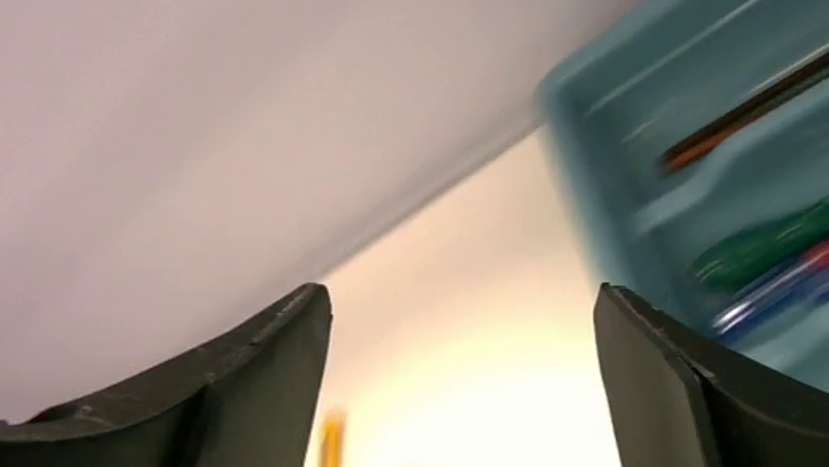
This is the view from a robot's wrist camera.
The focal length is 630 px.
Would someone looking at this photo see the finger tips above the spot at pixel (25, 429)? yes
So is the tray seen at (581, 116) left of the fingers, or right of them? right
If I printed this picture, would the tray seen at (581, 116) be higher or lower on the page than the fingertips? higher
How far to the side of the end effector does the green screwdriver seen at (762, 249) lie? right 7.6 inches
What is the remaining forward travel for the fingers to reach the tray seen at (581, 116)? around 11.6 inches
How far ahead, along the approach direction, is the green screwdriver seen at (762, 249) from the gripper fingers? around 6.4 inches
